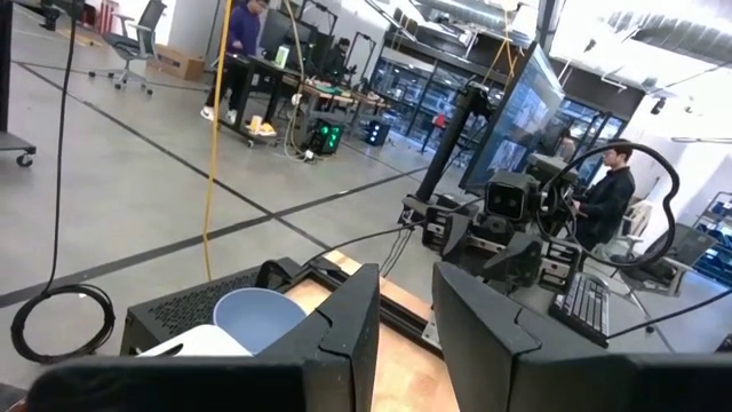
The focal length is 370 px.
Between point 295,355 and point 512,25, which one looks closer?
point 295,355

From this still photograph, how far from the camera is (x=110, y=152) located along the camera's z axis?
287.0 cm

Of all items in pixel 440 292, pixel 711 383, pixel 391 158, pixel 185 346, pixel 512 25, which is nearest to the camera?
pixel 711 383

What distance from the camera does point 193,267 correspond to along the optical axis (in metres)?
2.052

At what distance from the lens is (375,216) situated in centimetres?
380.9

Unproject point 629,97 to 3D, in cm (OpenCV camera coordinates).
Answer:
(317.6, -136.3, 447.0)

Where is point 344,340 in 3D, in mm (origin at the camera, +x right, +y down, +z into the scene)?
(-4, 22, 63)

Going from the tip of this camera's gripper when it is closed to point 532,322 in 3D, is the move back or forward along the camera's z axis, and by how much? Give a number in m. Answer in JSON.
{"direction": "back", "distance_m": 0.041}

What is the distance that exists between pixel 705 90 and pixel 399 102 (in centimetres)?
354.2

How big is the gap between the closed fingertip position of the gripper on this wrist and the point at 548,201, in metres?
0.414

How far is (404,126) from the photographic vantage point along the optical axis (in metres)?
5.410

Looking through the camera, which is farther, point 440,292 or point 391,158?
point 391,158

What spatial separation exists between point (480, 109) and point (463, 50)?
4334 mm

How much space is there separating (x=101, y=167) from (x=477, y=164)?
271.0 centimetres

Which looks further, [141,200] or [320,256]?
[141,200]

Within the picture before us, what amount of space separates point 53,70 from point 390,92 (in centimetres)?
404.6

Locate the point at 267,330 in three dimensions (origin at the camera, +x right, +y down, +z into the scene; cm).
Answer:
(-16.8, 19.9, 61.0)

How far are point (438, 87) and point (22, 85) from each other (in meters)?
4.569

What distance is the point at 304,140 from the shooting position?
15.843 ft

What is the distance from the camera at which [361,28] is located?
5.046 meters

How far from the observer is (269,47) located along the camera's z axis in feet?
13.692

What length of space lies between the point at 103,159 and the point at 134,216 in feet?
2.749

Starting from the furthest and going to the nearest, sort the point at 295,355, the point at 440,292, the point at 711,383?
the point at 440,292
the point at 295,355
the point at 711,383

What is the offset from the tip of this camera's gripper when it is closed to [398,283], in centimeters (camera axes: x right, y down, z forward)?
(21.5, 53.8, 270.6)

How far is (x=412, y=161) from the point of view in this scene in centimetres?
547.6

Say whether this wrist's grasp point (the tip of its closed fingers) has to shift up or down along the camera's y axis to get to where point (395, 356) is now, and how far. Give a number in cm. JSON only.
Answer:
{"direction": "down", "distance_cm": 26.3}

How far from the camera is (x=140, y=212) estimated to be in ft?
7.632
